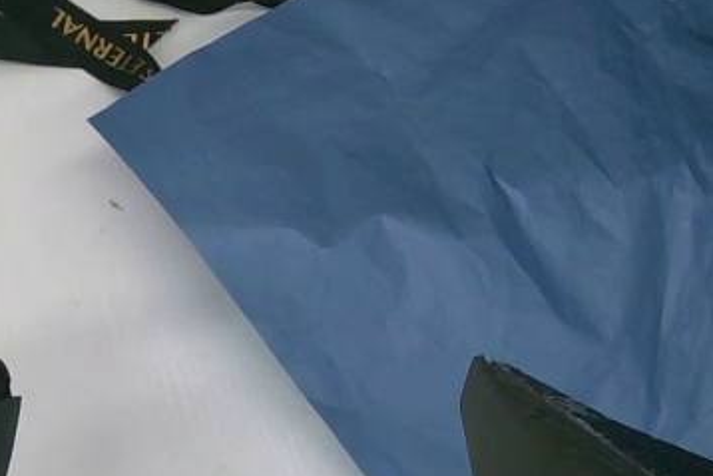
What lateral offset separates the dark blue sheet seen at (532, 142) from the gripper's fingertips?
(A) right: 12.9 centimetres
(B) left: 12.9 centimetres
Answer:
A
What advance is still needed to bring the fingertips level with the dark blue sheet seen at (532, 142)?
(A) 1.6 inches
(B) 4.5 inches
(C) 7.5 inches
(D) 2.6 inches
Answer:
C
